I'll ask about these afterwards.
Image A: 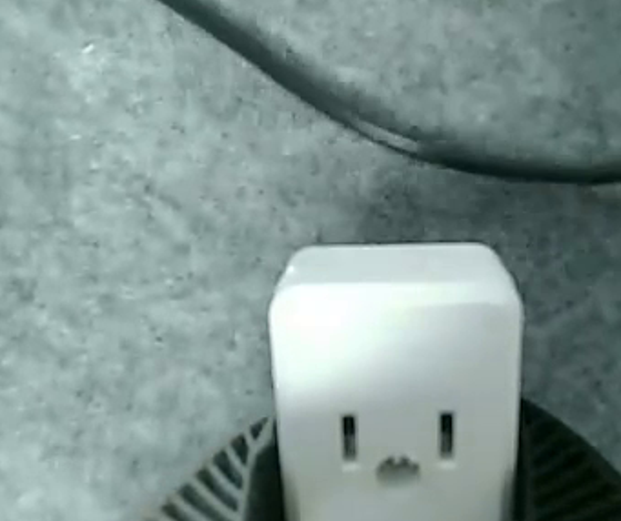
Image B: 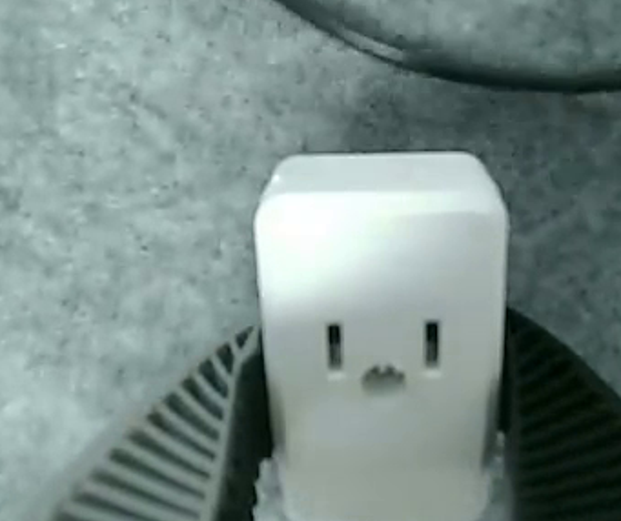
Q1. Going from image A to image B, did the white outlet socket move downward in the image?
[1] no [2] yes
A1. 1

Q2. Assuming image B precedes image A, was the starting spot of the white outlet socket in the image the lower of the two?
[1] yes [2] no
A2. 2

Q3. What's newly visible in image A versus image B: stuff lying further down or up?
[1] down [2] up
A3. 2

